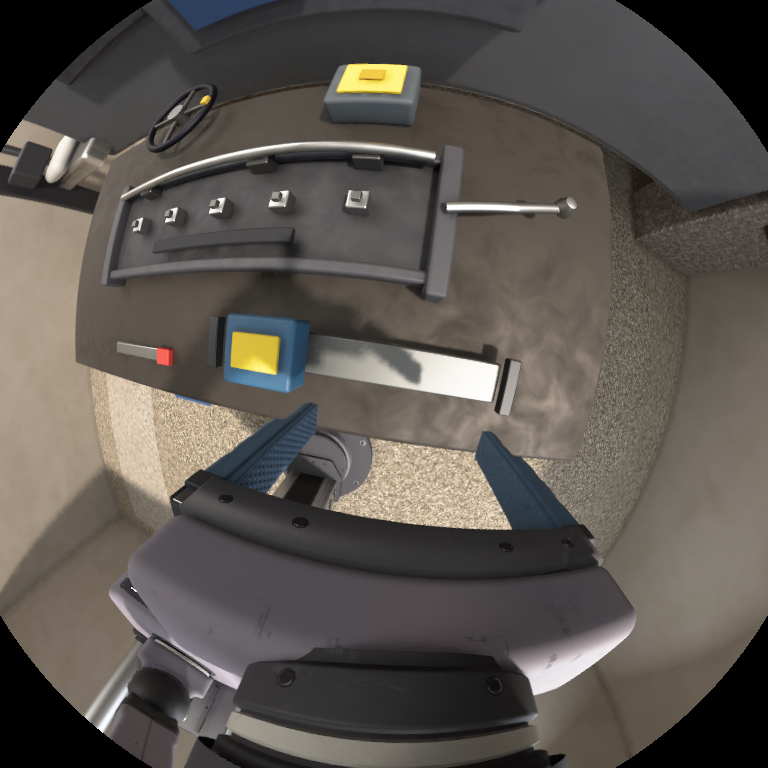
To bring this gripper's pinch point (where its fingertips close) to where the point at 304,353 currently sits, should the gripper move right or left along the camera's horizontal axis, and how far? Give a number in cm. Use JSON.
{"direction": "left", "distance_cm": 10.4}

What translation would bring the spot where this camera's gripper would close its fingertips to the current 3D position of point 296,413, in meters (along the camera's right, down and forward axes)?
(-0.070, -0.018, -0.030)

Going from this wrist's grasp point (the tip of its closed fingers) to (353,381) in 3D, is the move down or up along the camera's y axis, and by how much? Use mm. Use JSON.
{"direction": "up", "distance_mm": 41}

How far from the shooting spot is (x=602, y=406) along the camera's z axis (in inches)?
44.22

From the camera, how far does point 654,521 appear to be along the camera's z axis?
3.240 feet

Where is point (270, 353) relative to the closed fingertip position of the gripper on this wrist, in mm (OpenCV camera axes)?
(-129, -69, 58)

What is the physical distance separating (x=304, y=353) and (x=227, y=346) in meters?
0.09

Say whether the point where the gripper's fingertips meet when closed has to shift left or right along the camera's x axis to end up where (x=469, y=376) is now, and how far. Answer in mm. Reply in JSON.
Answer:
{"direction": "right", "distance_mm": 91}

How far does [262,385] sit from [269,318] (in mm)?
73

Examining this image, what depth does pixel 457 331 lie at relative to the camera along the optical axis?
0.33 m

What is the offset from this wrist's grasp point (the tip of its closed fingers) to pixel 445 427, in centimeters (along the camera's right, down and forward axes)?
(7.3, 2.2, 15.4)

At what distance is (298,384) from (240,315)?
104 mm

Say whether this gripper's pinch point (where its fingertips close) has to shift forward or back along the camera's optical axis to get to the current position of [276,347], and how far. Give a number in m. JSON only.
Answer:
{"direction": "forward", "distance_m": 0.057}

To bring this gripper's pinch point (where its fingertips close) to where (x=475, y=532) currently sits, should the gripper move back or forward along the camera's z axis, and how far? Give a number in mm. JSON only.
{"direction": "back", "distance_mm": 135}

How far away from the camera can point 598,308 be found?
31.1cm

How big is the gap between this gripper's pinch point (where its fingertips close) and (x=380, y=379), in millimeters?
122

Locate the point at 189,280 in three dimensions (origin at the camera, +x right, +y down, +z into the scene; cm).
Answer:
(-31.6, -16.8, 33.8)

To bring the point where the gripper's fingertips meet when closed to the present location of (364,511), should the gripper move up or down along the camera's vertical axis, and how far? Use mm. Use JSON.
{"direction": "down", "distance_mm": 628}

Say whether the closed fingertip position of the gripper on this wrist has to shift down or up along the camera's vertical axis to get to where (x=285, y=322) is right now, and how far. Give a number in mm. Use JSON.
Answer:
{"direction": "up", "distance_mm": 101}

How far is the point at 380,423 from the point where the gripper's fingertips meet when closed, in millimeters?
159
